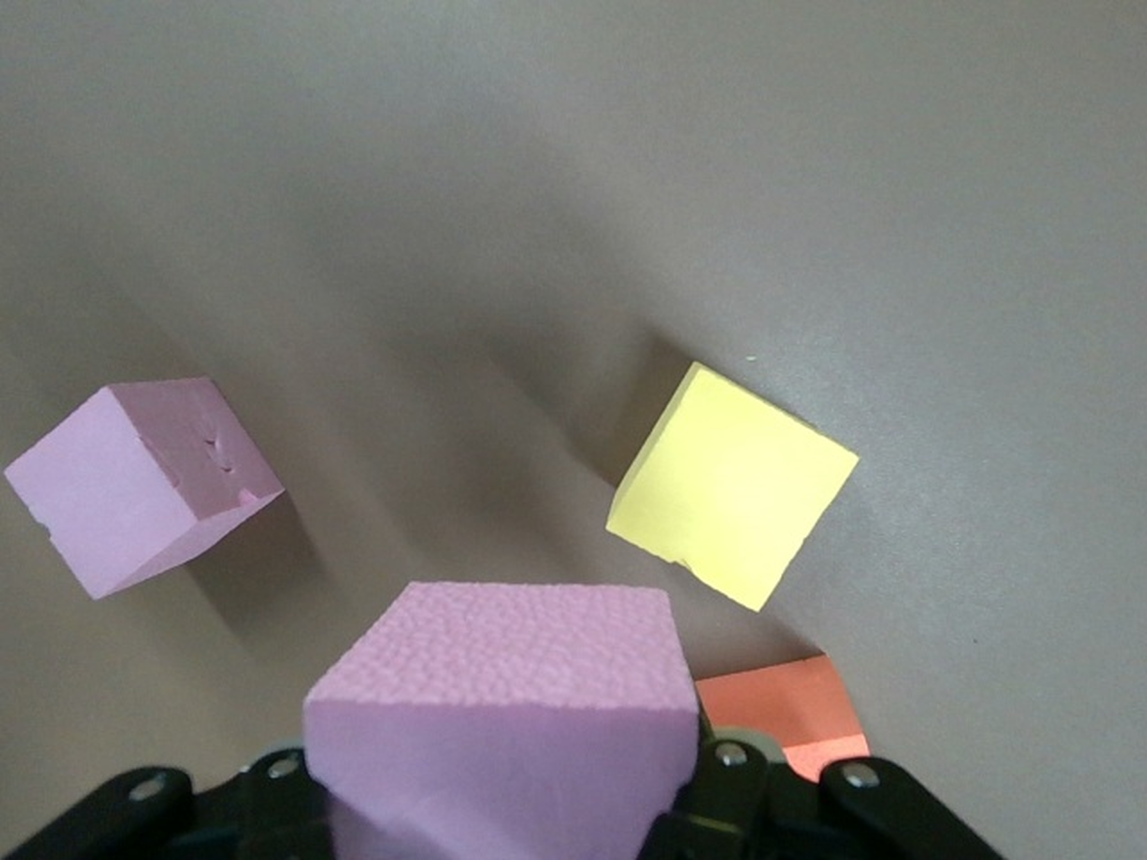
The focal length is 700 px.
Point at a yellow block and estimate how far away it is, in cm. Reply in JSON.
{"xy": [730, 482], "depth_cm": 22.5}
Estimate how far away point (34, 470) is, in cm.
26.0
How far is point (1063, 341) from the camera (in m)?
0.256
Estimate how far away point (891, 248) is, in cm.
26.2
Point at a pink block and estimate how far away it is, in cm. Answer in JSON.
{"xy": [149, 473], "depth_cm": 25.2}
